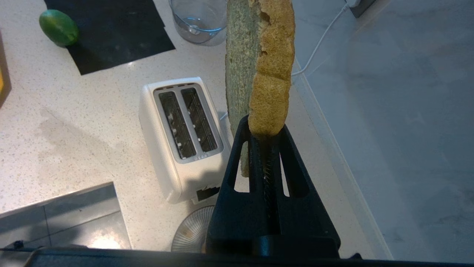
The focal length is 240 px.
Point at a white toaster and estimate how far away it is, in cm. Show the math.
Position in the image: (188, 145)
Edge pixels: (167, 80), (205, 198)
Size in pixels = sqrt((205 - 167)^2 + (198 - 80)^2) = 124 px
Physical size ≈ 22.8 cm
Distance = focal length * physical size / size in pixels = 240 * 22.8 / 124 = 44.1 cm
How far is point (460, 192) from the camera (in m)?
0.502
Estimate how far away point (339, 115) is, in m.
0.707
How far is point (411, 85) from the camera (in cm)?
53.0
